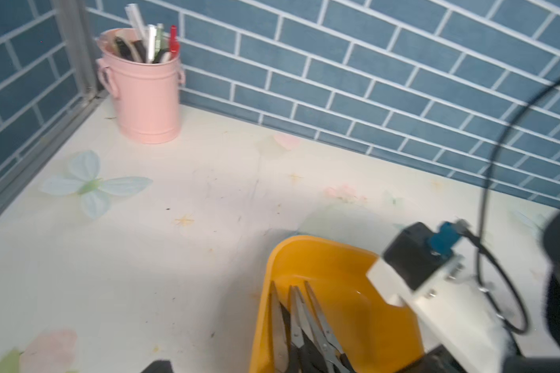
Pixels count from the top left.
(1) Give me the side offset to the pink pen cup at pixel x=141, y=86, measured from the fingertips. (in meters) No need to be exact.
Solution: 0.21 m to the left.
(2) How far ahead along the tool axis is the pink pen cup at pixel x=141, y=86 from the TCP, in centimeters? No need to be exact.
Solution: Approx. 33 cm.
